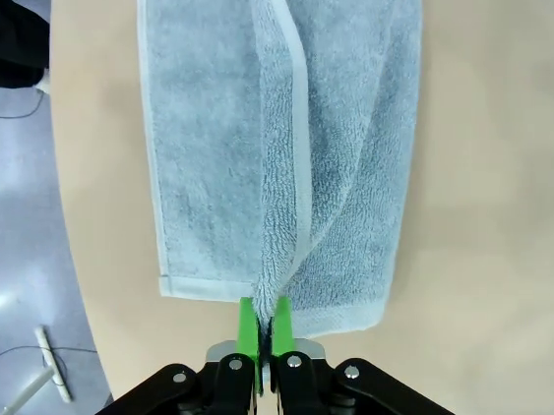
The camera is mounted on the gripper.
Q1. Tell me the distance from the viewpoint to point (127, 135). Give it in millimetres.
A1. About 252 millimetres.

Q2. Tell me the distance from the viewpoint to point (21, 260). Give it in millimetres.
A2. About 1411 millimetres.

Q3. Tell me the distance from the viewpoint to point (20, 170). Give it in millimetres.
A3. About 1294 millimetres.

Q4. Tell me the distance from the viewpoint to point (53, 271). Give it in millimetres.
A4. About 1391 millimetres.

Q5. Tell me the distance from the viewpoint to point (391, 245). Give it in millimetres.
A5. About 232 millimetres.

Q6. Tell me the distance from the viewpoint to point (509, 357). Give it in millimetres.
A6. About 245 millimetres.

